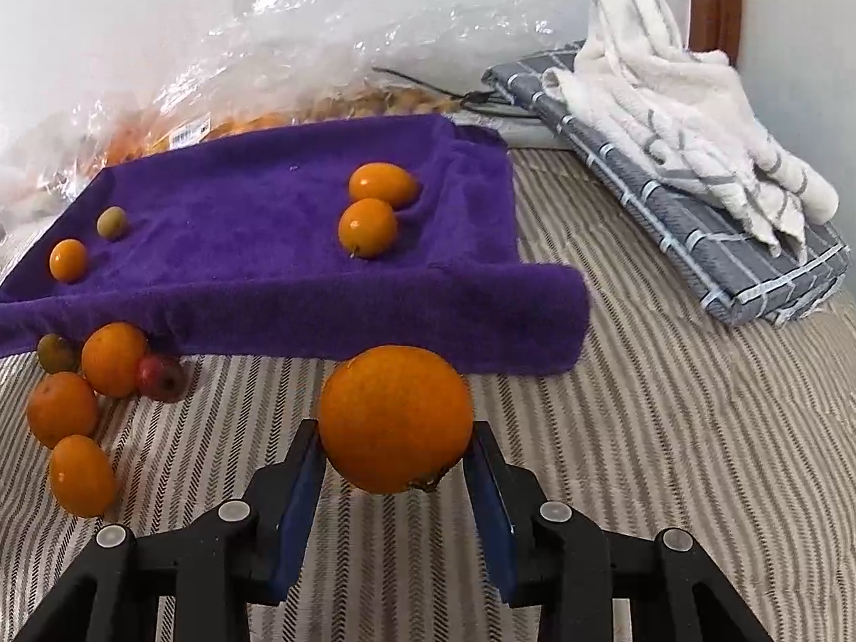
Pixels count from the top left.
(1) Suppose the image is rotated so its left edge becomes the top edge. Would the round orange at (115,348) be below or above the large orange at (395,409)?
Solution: above
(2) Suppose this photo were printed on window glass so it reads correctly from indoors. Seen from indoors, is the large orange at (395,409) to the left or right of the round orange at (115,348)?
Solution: right
